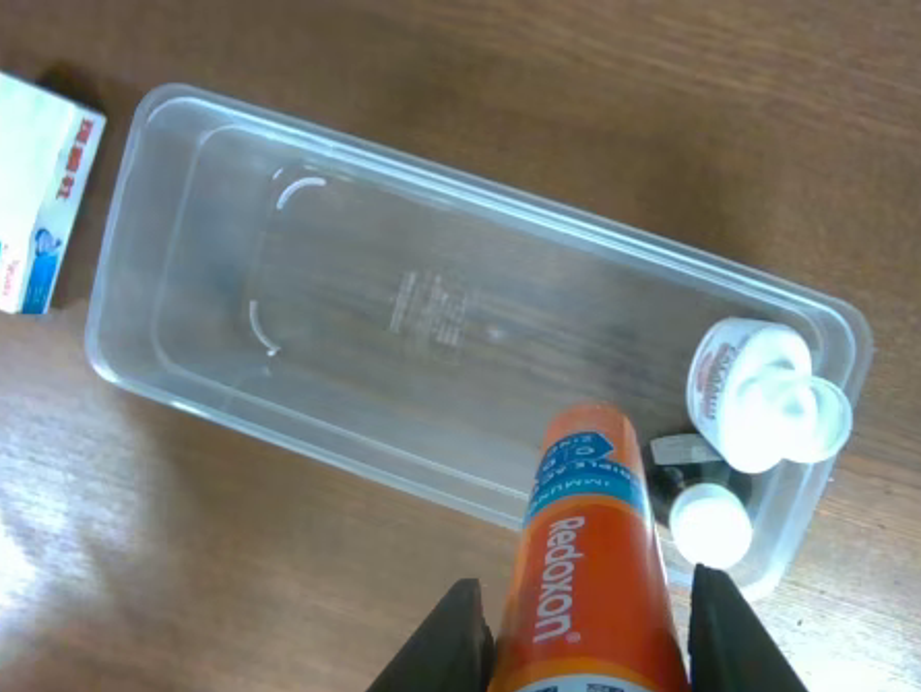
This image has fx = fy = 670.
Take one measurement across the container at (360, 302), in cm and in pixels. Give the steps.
Actual size ~ 13.6 cm
Edges: (417, 495), (517, 193)
Size in pixels = sqrt((517 - 417)**2 + (495 - 193)**2) = 318 px
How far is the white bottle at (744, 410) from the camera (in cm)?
27.2
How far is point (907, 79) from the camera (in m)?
0.345
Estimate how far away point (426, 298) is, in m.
0.377
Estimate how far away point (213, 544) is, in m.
0.405
